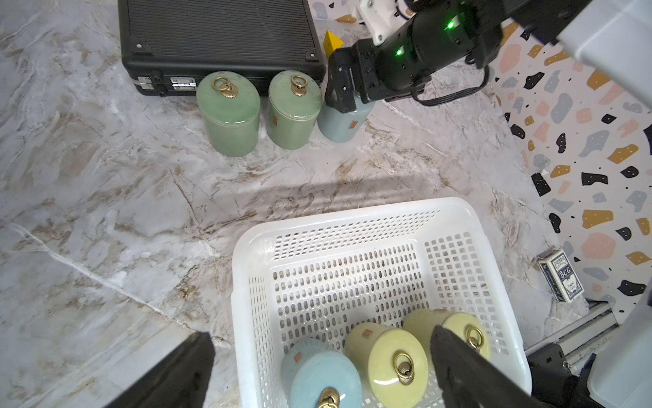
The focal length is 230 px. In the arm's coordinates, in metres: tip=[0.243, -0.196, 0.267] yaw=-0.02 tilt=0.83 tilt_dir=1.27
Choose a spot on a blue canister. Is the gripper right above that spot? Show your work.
Blue canister: at (320, 377)
Going straight down, the gripper lands at: (270, 307)
Error right in the picture: about 0.048 m
Error up in the picture: about -0.059 m
Picture right, in the arm's axes = (cos(yaw), sin(yaw)) = (cos(-0.02), sin(-0.02)) = (1.000, -0.020)
Picture up, in the arm's axes = (-sin(yaw), cos(yaw)) = (0.020, 1.000)
Move = error right * picture right + error up * picture up = 0.048 * (1.000, -0.020) + (-0.059) * (0.020, 1.000) = (0.047, -0.060) m
Goal = tip + move = (0.243, -0.196) + (0.047, -0.060) = (0.290, -0.256) m
Length of the move = sqrt(0.047^2 + (-0.060)^2) = 0.076 m
Lined up (within 0.02 m)? 0.076 >= 0.02, so no
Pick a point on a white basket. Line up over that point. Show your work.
White basket: at (327, 272)
Going straight down, the gripper lands at: (270, 307)
Error right in the picture: about 0.084 m
Error up in the picture: about 0.047 m
Picture right, in the arm's axes = (cos(yaw), sin(yaw)) = (cos(-0.02), sin(-0.02)) = (1.000, -0.020)
Picture up, in the arm's axes = (-sin(yaw), cos(yaw)) = (0.020, 1.000)
Move = error right * picture right + error up * picture up = 0.084 * (1.000, -0.020) + 0.047 * (0.020, 1.000) = (0.085, 0.045) m
Goal = tip + move = (0.243, -0.196) + (0.085, 0.045) = (0.328, -0.151) m
Length of the move = sqrt(0.085^2 + 0.045^2) = 0.096 m
Lined up before moving (within 0.02 m)? 0.096 >= 0.02, so no
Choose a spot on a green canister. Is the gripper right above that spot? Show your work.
Green canister: at (227, 95)
Going straight down, the gripper lands at: (270, 307)
Error right in the picture: about -0.078 m
Error up in the picture: about 0.240 m
Picture right, in the arm's axes = (cos(yaw), sin(yaw)) = (cos(-0.02), sin(-0.02)) = (1.000, -0.020)
Picture up, in the arm's axes = (-sin(yaw), cos(yaw)) = (0.020, 1.000)
Move = error right * picture right + error up * picture up = -0.078 * (1.000, -0.020) + 0.240 * (0.020, 1.000) = (-0.073, 0.242) m
Goal = tip + move = (0.243, -0.196) + (-0.073, 0.242) = (0.170, 0.046) m
Length of the move = sqrt((-0.073)^2 + 0.242^2) = 0.253 m
Lined up (within 0.02 m)? 0.253 >= 0.02, so no
